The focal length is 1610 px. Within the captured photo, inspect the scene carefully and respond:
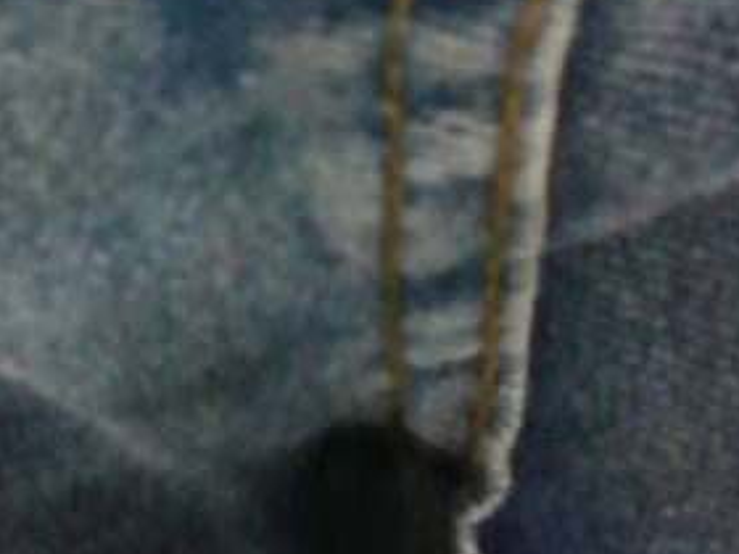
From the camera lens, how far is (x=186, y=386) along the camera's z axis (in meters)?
0.098

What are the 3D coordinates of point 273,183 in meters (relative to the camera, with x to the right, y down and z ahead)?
(-0.005, -0.005, 0.091)

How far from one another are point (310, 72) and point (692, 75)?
0.068 feet

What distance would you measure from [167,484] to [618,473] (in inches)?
1.12

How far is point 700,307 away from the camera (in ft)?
0.329

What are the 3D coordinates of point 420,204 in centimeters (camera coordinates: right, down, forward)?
(0.3, -0.4, 9.3)

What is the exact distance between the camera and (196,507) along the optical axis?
0.341 feet

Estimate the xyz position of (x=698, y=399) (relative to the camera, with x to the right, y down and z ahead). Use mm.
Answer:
(20, 7, 103)

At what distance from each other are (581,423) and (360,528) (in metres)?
0.015

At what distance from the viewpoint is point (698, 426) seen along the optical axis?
0.340ft

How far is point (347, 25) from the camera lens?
8.6 cm

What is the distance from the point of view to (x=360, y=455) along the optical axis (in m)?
0.103

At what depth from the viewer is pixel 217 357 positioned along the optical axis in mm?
97

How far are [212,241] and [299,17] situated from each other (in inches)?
0.58

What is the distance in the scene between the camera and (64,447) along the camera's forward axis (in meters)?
0.101

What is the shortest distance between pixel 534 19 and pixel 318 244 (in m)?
0.018

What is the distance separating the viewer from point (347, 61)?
0.087 m
